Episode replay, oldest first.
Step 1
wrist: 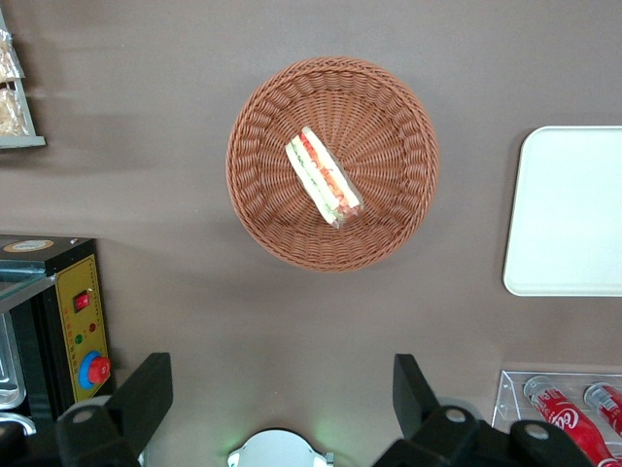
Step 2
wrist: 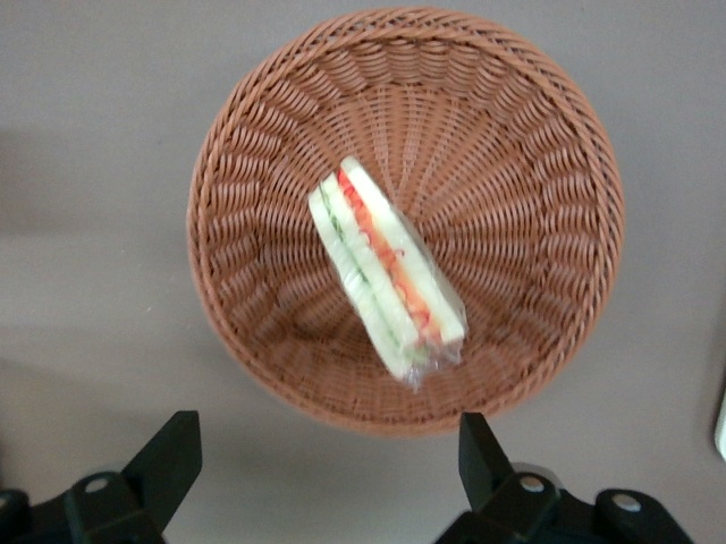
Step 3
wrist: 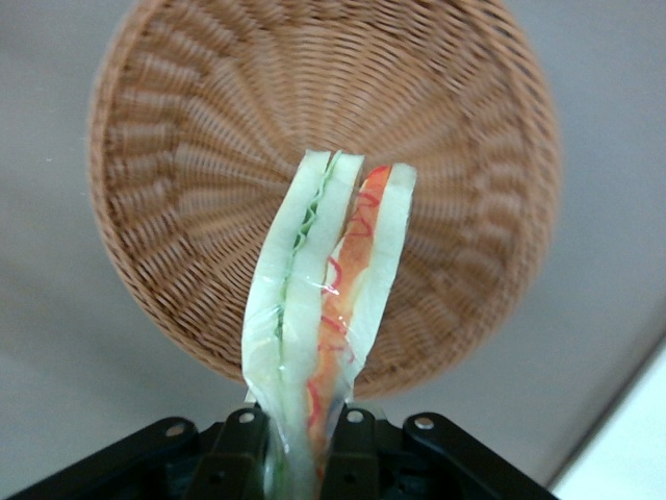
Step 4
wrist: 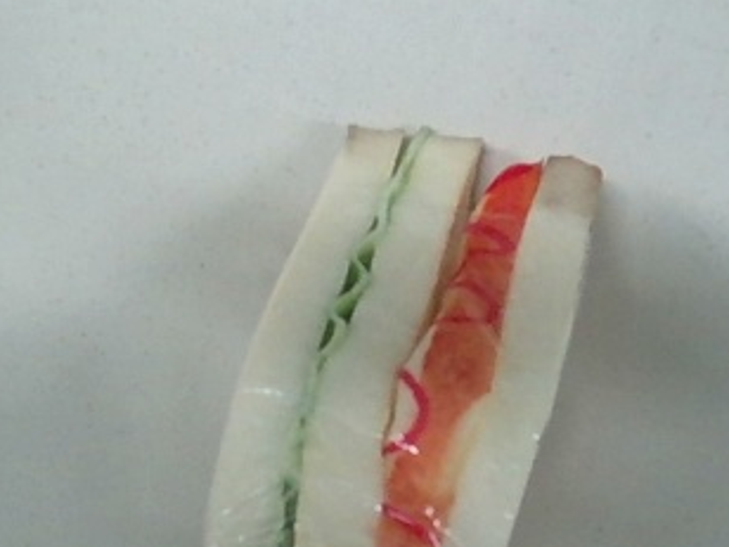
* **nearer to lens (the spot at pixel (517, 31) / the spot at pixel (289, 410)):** The spot at pixel (289, 410).
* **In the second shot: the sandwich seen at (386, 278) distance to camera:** 257 millimeters.
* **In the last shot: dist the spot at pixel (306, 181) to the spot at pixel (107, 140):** 43 millimeters.
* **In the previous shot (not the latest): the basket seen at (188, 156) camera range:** 293 millimeters.
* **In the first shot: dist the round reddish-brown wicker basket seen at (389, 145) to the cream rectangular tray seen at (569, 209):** 301 millimeters.
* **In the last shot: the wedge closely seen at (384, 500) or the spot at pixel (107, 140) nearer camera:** The wedge closely seen at (384, 500).
